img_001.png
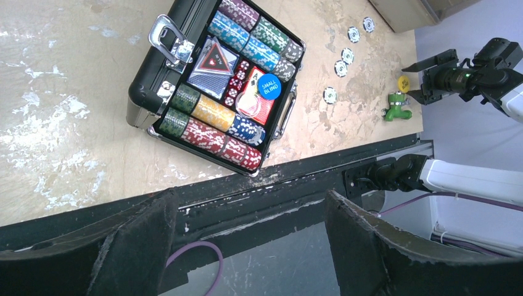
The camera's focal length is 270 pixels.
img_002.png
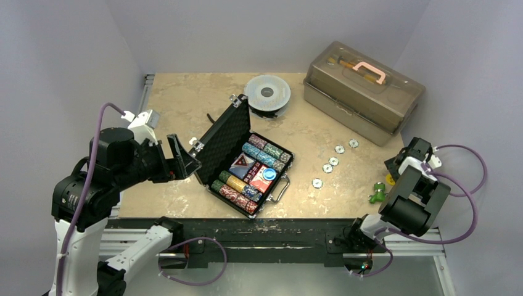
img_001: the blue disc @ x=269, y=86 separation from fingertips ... 38.5 cm.
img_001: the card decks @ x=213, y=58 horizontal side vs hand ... Left.
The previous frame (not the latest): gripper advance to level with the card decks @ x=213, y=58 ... 32.9 cm.
